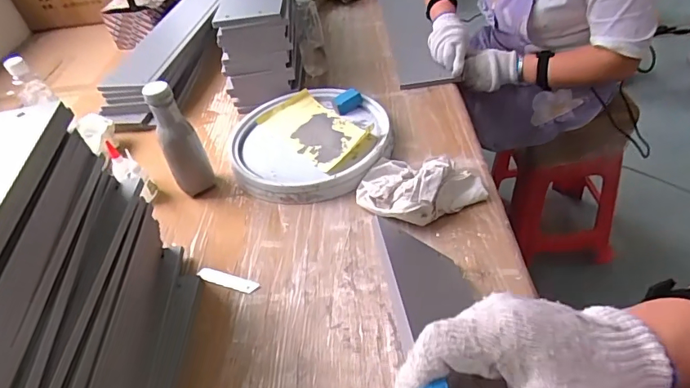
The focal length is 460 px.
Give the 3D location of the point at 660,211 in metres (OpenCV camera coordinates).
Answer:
(1.284, 0.070, 1.831)

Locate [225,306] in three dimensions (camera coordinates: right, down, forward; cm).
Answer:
(-16.6, 15.7, 64.9)

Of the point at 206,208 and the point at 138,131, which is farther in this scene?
the point at 138,131

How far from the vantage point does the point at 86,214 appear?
55.2 cm

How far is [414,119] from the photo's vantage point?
3.060ft

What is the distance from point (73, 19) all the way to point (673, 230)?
2294 millimetres

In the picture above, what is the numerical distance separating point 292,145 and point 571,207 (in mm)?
1359

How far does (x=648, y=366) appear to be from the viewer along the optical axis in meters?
0.238

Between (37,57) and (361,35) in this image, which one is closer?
(361,35)

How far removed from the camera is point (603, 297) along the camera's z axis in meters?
1.593

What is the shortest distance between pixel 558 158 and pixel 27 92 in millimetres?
1283

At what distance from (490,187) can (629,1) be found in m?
0.468

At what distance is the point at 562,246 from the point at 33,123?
4.843ft

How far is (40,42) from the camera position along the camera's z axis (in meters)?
1.539

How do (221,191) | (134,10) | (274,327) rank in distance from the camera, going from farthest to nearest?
(134,10), (221,191), (274,327)

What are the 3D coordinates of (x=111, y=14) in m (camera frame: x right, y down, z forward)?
(-0.656, -0.505, 1.320)

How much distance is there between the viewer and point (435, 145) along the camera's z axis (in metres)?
0.861

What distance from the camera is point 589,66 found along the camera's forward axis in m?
0.920

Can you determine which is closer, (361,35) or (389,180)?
(389,180)

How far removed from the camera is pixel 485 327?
23.9 cm

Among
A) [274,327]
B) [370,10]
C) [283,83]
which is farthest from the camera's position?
[370,10]

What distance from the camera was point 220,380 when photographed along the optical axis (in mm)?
559

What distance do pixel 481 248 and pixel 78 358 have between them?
51.5cm
